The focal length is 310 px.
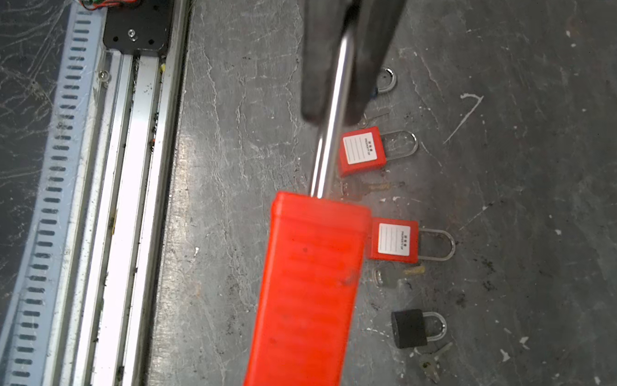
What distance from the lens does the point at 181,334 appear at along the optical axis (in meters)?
0.288

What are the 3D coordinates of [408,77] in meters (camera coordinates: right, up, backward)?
(0.109, 0.118, -0.375)

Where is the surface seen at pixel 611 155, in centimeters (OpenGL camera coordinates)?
(32.2, 3.4, -38.0)

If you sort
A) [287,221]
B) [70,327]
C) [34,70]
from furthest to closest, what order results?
[34,70] > [70,327] > [287,221]

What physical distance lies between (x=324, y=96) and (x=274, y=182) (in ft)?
0.861

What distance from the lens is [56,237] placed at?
11.47 inches

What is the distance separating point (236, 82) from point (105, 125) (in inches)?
5.89

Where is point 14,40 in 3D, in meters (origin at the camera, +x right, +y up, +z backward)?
(-0.335, 0.162, -0.332)

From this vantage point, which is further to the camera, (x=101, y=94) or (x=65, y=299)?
(x=101, y=94)

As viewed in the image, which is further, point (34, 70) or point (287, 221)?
point (34, 70)

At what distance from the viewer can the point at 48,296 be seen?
27.8 centimetres

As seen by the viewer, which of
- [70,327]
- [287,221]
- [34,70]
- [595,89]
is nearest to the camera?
[287,221]

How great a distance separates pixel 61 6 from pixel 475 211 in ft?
1.669

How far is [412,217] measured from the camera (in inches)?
13.40

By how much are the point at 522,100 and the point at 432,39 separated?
0.385 ft

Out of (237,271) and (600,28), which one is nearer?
(237,271)

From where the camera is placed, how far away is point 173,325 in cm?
28.9

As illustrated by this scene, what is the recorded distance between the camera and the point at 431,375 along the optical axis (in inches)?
12.03

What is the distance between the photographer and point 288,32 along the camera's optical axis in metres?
0.372

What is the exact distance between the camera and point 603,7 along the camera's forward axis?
1.377 ft

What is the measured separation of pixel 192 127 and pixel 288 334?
0.315m

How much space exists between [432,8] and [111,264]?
446 millimetres

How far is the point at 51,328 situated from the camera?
0.893ft
